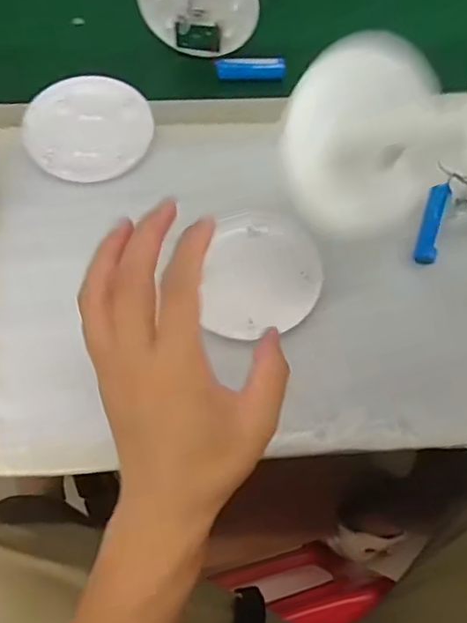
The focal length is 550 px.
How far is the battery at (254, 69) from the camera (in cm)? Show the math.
Edges: (215, 70), (286, 69)
Physical size: about 7.1 cm
Size in pixels = sqrt((286 - 215)^2 + (70 - 69)^2) = 71 px
Distance = focal length * physical size / size in pixels = 550 * 7.1 / 71 = 55.0 cm
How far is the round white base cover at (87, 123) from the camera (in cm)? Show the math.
Edges: (21, 129), (154, 129)
Physical size: about 11.9 cm
Size in pixels = 154 - 21 = 133 px
Distance = focal length * physical size / size in pixels = 550 * 11.9 / 133 = 49.2 cm
